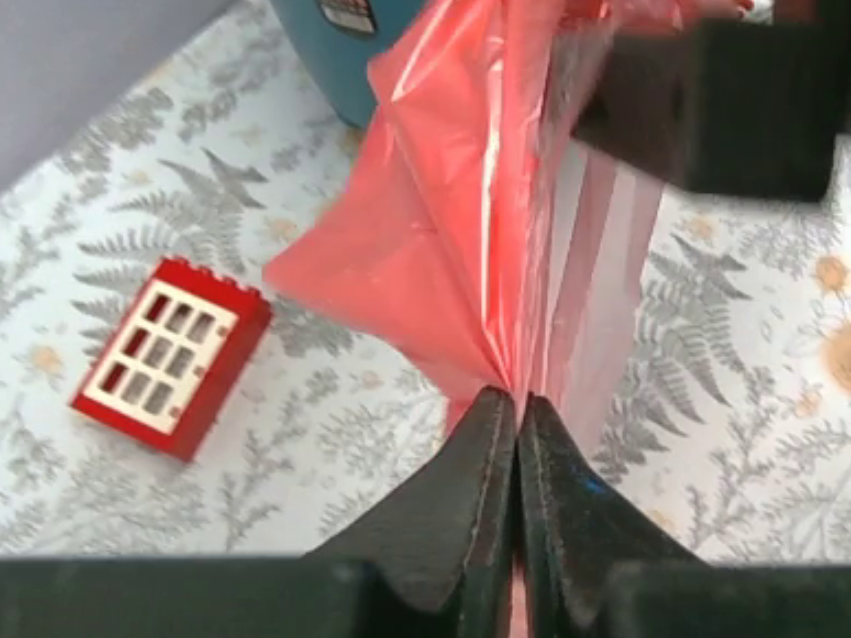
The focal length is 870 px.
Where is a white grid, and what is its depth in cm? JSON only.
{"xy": [174, 333], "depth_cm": 46.9}
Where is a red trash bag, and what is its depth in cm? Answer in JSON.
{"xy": [482, 243], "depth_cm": 14.5}
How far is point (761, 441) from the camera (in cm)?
47.7
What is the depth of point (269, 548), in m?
0.460
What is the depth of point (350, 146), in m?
0.548
